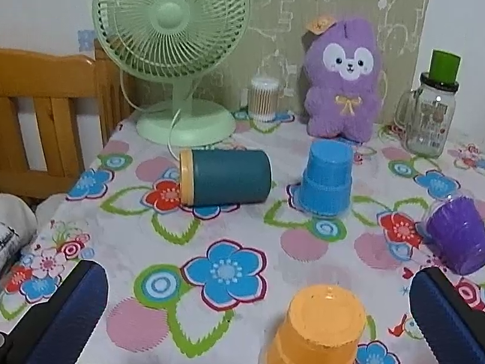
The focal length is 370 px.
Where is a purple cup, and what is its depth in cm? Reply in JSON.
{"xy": [460, 241], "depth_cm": 35.5}
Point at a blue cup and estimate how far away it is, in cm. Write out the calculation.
Pixel: (326, 178)
Edges: (320, 216), (328, 140)
Span in the image = sqrt((328 - 320)**2 + (216 - 140)**2) = 76 px
Actual span ~ 9.3 cm
Depth = focal length * actual span / span in the image = 370 * 9.3 / 76 = 45.3 cm
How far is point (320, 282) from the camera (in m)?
0.356
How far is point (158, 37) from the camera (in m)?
0.461
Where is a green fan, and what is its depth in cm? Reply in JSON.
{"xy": [172, 34], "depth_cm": 46.1}
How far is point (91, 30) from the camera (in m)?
0.658
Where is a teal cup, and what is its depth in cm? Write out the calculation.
Pixel: (226, 176)
Edges: (180, 177), (270, 177)
Span in the image = 270 - 180 = 90 px
Actual span ~ 11.0 cm
Depth = focal length * actual span / span in the image = 370 * 11.0 / 90 = 45.2 cm
